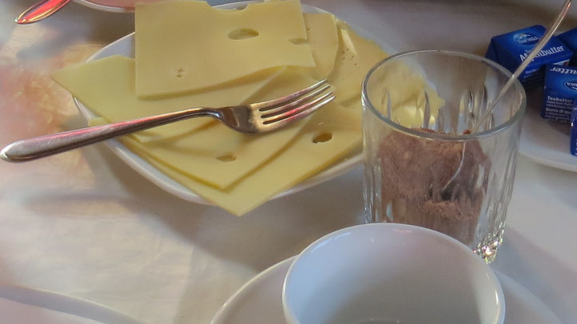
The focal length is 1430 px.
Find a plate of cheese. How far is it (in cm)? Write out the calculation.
Pixel: (228, 77)
Opposite edges: (54, 77), (359, 100)
Apparent size = √((359 - 54)² + (100 - 77)²) = 306 px
Actual size ≈ 16.4 cm
Depth = focal length · actual size / apparent size = 1430 · 16.4 / 306 = 76.6 cm
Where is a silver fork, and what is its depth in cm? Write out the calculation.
Pixel: (223, 115)
Opposite edges: (3, 151), (331, 98)
Apparent size = √((331 - 3)² + (151 - 98)²) = 332 px
Actual size ≈ 16.9 cm
Depth = focal length · actual size / apparent size = 1430 · 16.9 / 332 = 72.8 cm
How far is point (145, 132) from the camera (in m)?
0.732
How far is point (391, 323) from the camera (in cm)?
59.4
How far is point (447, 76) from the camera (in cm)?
70.7
